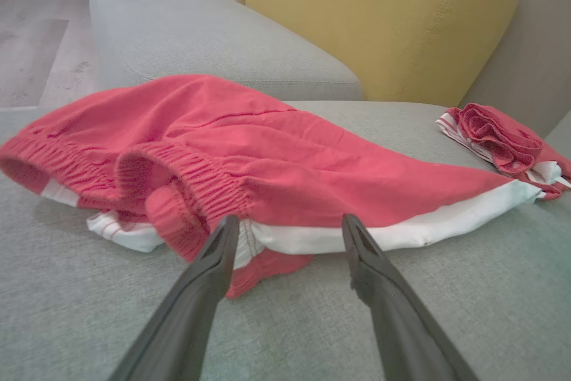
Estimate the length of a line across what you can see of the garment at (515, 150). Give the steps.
Physical span: about 16.2 cm
Edges: (452, 107), (569, 188)
Span in pixels = sqrt((569 - 452)^2 + (188 - 107)^2) = 142 px
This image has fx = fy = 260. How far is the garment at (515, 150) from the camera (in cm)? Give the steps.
Depth = focal length * physical span / span in pixels = 260 * 16.2 / 142 = 29.7 cm
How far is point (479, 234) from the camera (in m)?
0.205
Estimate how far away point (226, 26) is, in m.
0.595
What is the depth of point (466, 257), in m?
0.182
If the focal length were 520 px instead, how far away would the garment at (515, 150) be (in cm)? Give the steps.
Depth = focal length * physical span / span in pixels = 520 * 16.2 / 142 = 59.3 cm
